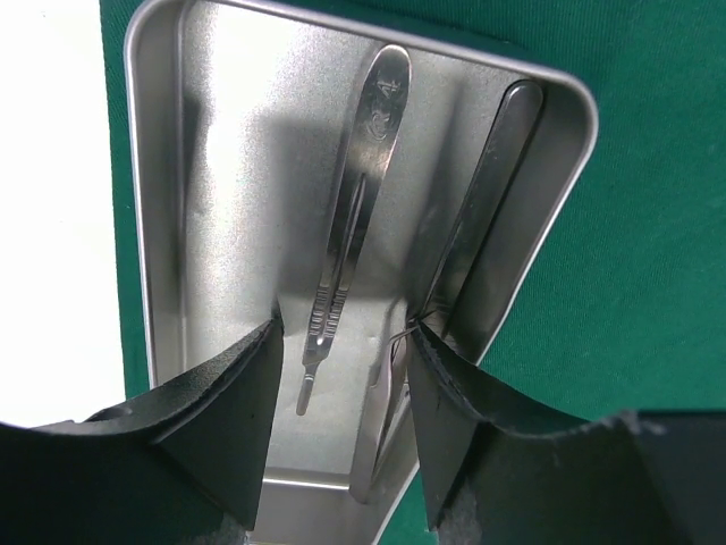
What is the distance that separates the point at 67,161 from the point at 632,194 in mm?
156

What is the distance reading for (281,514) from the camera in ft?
0.655

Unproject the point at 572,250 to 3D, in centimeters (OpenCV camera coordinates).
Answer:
(6.5, -0.8, 13.6)

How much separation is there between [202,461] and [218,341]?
0.282 feet

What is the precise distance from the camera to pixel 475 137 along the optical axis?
0.376 ft

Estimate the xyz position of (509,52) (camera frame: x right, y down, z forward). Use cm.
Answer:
(3.3, -4.9, 9.7)

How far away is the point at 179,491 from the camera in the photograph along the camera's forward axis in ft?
0.218

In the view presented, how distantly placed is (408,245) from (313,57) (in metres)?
0.058

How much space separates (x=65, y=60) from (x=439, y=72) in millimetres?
89

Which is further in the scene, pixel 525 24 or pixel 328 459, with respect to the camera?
pixel 328 459

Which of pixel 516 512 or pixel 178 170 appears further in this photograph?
pixel 178 170

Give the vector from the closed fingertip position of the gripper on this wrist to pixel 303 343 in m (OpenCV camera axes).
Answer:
(-0.015, 0.006, 0.009)

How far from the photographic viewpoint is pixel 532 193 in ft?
0.369

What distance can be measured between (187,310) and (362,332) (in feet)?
0.195

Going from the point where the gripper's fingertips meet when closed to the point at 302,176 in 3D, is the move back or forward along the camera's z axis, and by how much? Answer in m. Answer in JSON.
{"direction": "back", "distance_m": 0.028}

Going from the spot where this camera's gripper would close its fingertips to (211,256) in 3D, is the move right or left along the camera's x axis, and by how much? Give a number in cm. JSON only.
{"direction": "left", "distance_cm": 4.1}

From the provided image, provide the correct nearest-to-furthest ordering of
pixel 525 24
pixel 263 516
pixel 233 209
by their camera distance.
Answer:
pixel 525 24
pixel 233 209
pixel 263 516

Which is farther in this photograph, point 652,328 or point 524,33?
point 652,328

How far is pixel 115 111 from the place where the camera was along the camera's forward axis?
111 mm

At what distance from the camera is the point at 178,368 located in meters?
0.158

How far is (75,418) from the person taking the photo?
7.26 inches

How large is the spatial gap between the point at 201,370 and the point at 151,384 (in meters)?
0.053

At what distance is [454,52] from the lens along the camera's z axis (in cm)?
7.9

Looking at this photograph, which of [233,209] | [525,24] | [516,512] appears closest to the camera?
[516,512]

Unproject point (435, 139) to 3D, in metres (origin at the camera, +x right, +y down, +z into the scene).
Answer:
(0.019, -0.036, 0.115)

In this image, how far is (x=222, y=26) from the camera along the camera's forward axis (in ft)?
0.327

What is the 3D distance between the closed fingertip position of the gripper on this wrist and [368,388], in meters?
0.036
